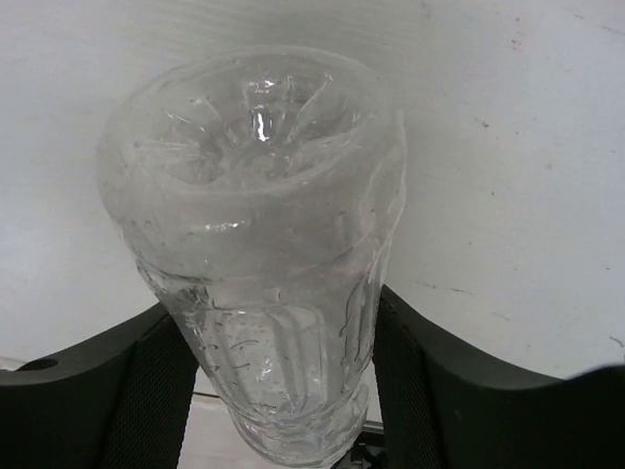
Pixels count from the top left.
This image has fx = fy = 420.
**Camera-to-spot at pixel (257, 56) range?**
Roughly 0.156 meters.

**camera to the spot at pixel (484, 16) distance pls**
It's roughly 0.146 meters from the lens.

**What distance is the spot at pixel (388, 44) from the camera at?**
It's 0.153 meters away.

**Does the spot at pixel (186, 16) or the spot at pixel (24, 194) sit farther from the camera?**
It would be the spot at pixel (24, 194).

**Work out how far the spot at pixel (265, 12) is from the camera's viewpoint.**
Its depth is about 0.147 meters.

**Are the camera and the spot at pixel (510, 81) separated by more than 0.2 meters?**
no

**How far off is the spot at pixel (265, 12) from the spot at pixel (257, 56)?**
I get 0.015 meters.

